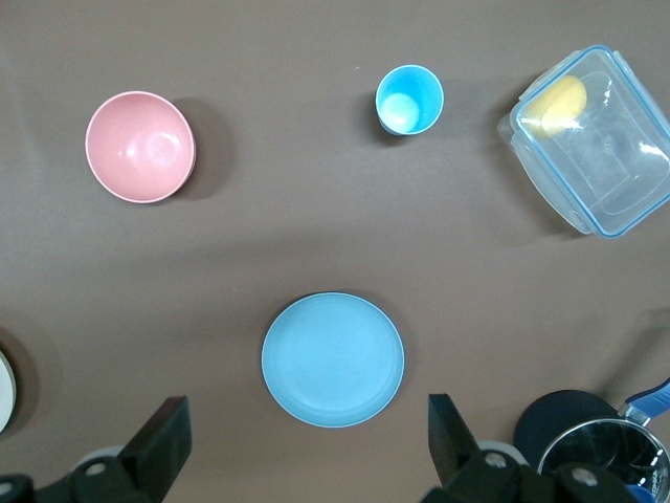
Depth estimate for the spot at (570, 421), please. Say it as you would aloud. fifty-three centimetres
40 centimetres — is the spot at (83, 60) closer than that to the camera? no
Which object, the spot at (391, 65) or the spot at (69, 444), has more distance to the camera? the spot at (69, 444)
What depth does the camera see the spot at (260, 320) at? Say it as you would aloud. fifty-eight centimetres
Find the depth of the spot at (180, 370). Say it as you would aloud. sixty centimetres
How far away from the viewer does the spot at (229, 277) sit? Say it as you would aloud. fifty-seven centimetres
